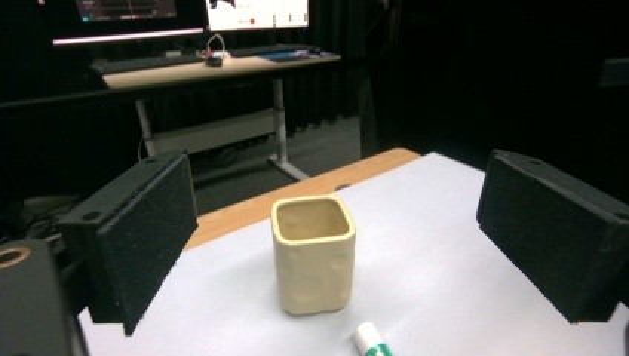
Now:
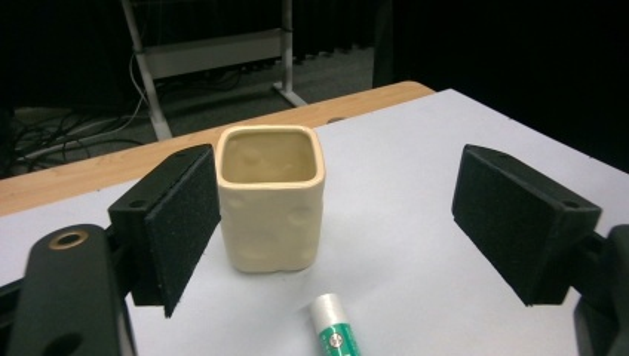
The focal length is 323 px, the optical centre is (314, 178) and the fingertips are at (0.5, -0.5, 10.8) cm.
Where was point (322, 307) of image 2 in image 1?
[363, 334]
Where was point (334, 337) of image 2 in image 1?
[377, 354]
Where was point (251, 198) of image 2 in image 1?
[305, 250]
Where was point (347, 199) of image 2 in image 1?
[366, 250]
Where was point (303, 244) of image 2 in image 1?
[341, 285]
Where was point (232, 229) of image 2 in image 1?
[287, 276]
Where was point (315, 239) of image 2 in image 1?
[350, 281]
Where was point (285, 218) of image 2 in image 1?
[328, 264]
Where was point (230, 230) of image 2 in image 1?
[286, 278]
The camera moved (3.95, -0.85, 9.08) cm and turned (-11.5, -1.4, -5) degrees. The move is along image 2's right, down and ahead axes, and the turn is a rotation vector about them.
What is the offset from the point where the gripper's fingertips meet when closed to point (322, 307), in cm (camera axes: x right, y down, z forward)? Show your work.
In image 1: (363, 334)
Lens distortion: small
Corrected for the turn = (363, 334) rotated by (11.5, 1.4, 5) degrees = (357, 264)
Shift in y = 264 - 307 = -43 px
Pixels from centre = 264 - 178 = 86 px
Depth = (focal length * move down - pixels from centre * move ahead) / shift = (323 * (-0.85) - 86 * 9.08) / (-43) = (-274.55 - 780.88) / (-43) = -1055.43 / (-43) = 24.5 cm
Right of the camera = (x - centre x) * depth / focal length = (322 - 314) * 24.5 / 323 = 0.6 cm
Down from the camera = (y - centre y) * depth / focal length = (307 - 178) * 24.5 / 323 = 9.8 cm
From the fingertips = (right, down, depth) - fingertips = (0.6, 9.8, 24.5) - (0.5, -0.5, 10.8) = (0.1, 10.3, 13.7) cm
If I closed now, would that point be between the fingertips? no
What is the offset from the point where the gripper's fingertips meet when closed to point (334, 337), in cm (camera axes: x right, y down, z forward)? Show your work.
In image 1: (377, 354)
Lens distortion: small
Corrected for the turn = (377, 354) rotated by (11.5, 1.4, 5) degrees = (368, 282)
Shift in y = 282 - 337 = -55 px
Pixels from centre = 282 - 178 = 104 px
Depth = (focal length * move down - pixels from centre * move ahead) / shift = (323 * (-0.85) - 104 * 9.08) / (-55) = (-274.55 - 944.32) / (-55) = -1218.87 / (-55) = 22.2 cm
Right of the camera = (x - centre x) * depth / focal length = (334 - 314) * 22.2 / 323 = 1.4 cm
Down from the camera = (y - centre y) * depth / focal length = (337 - 178) * 22.2 / 323 = 10.9 cm
From the fingertips = (right, down, depth) - fingertips = (1.4, 10.9, 22.2) - (0.5, -0.5, 10.8) = (0.9, 11.4, 11.4) cm
If I closed now, would that point be between the fingertips? no
